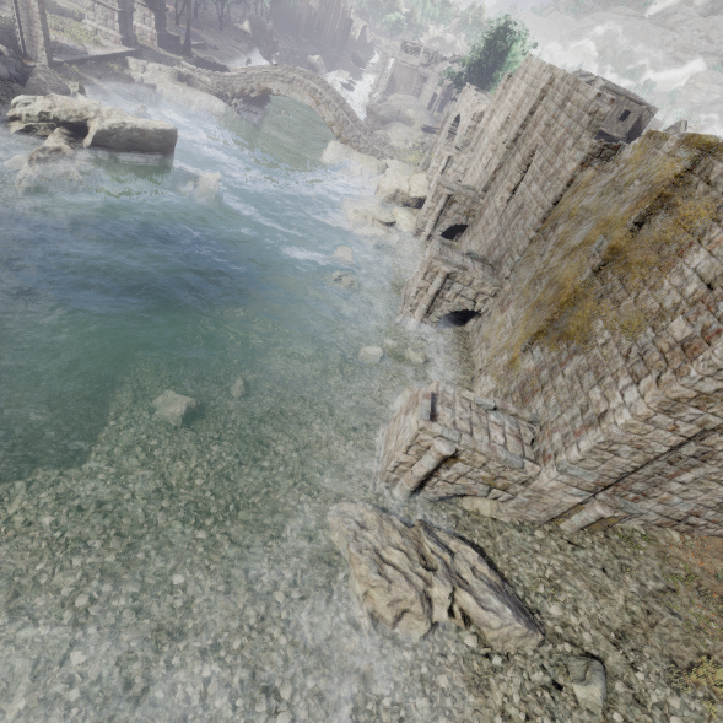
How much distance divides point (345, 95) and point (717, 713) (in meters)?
76.2

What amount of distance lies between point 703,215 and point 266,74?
1430 inches

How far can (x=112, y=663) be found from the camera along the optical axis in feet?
23.5

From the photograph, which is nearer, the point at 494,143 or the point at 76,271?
the point at 76,271

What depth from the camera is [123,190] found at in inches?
813

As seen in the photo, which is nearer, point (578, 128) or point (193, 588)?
point (193, 588)

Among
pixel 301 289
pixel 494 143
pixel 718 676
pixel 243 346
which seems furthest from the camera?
pixel 494 143

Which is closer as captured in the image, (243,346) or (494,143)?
(243,346)

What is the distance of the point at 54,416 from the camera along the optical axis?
1051 cm

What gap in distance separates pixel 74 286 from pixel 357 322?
451 inches

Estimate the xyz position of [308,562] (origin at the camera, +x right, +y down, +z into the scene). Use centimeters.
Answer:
(-130, 489, 947)

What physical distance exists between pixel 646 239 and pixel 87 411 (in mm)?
15533

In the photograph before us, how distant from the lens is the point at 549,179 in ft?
54.0

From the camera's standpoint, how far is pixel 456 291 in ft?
56.9

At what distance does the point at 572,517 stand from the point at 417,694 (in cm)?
596

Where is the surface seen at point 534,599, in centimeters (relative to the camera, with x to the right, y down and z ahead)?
(416, 575, 960)

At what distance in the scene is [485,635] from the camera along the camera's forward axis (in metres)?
8.59

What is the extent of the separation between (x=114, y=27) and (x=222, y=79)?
8.33m

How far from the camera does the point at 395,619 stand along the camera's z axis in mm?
8478

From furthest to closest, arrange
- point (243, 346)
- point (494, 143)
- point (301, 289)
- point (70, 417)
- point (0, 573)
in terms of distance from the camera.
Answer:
point (494, 143) > point (301, 289) > point (243, 346) > point (70, 417) > point (0, 573)

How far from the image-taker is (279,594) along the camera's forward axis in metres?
8.77

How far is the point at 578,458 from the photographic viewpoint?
916 cm

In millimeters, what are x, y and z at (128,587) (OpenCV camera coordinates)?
(-4949, 4788, 8130)
